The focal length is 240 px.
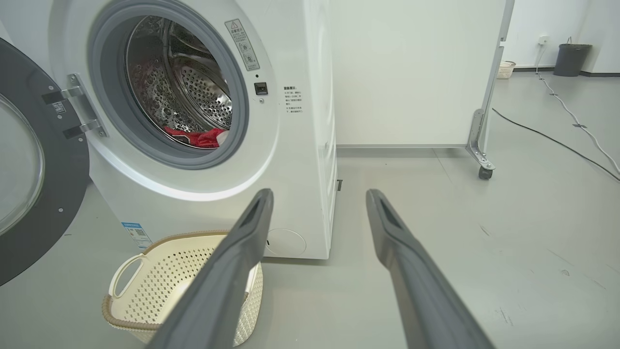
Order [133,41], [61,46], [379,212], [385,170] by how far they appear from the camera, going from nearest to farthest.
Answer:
1. [379,212]
2. [61,46]
3. [133,41]
4. [385,170]

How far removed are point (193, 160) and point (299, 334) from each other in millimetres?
440

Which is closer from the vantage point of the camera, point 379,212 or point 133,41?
point 379,212

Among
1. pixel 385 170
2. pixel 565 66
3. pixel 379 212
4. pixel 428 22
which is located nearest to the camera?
pixel 379 212

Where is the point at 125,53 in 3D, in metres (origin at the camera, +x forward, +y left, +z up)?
(0.492, 0.388, 0.286)

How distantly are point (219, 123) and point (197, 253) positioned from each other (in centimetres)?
47.3

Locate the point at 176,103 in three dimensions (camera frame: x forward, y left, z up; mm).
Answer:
(784, 440, 281)

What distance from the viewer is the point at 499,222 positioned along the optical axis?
0.720m

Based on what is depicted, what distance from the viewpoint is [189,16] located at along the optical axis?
0.369 m

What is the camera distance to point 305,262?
66.2cm

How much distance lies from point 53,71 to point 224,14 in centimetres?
38.1

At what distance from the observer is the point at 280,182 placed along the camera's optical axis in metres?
0.504

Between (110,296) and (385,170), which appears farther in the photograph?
(385,170)

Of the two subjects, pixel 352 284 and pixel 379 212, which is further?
pixel 352 284

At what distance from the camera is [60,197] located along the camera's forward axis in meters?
0.440

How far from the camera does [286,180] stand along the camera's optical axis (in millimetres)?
498

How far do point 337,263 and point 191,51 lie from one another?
775mm

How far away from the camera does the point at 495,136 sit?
1.219 metres

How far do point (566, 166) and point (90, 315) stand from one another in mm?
1692

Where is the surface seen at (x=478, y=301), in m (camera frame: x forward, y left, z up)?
(0.526, -0.383, -0.255)

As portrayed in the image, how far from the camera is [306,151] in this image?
45.6cm

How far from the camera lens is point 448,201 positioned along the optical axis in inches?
32.64

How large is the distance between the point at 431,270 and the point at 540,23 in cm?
347.8
